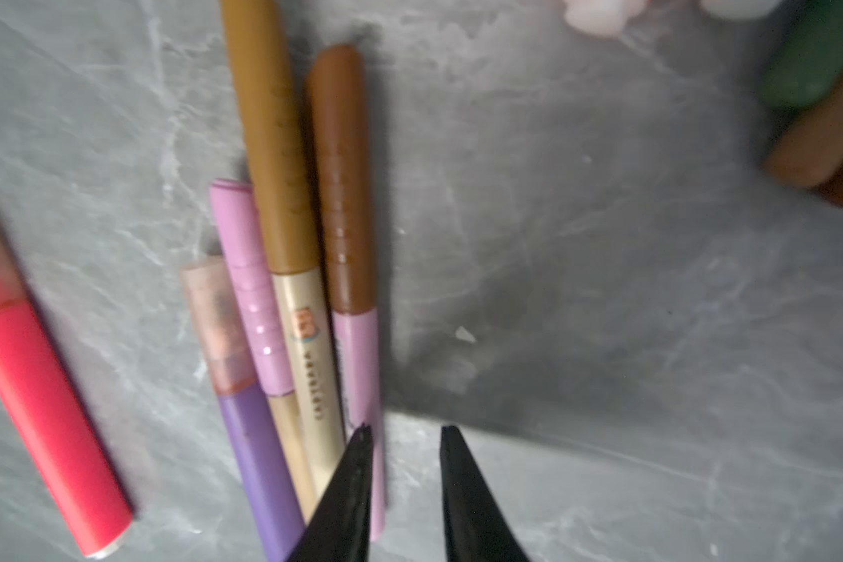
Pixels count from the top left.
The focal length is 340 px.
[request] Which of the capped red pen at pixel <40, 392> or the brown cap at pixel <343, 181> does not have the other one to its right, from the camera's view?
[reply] The brown cap
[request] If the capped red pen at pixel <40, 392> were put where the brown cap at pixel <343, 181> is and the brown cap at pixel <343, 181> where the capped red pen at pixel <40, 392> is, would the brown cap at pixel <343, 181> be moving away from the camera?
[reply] Yes
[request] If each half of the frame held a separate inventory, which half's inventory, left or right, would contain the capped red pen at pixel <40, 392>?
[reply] Left
